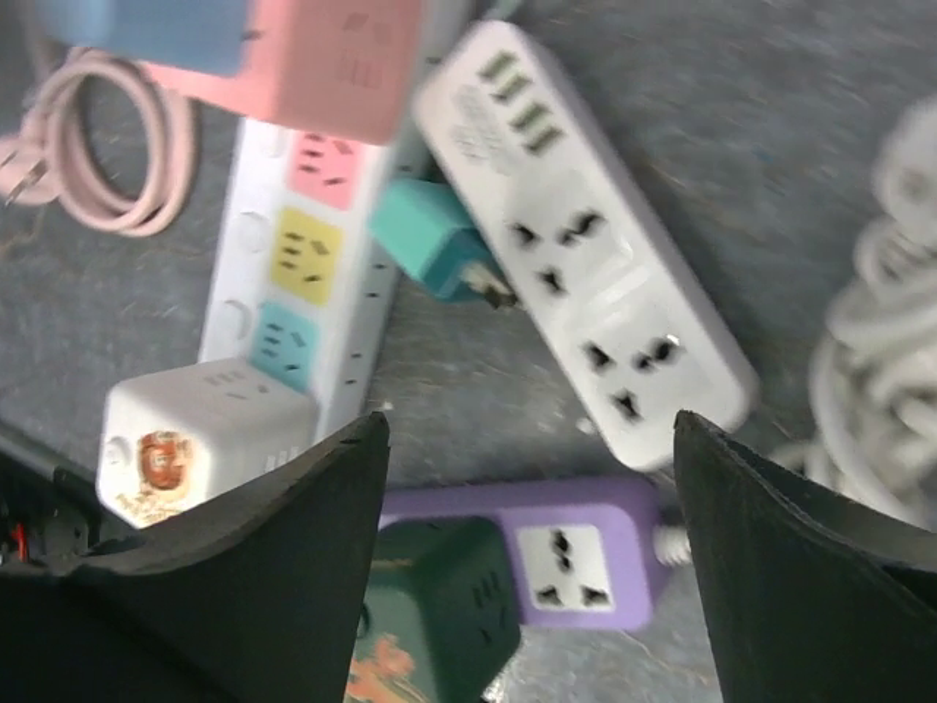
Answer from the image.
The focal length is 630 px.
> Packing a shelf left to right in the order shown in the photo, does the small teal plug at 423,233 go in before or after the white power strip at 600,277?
Before
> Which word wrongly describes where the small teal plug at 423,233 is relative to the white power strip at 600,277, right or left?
Right
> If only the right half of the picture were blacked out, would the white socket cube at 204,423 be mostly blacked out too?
No
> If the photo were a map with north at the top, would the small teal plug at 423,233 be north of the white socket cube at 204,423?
Yes
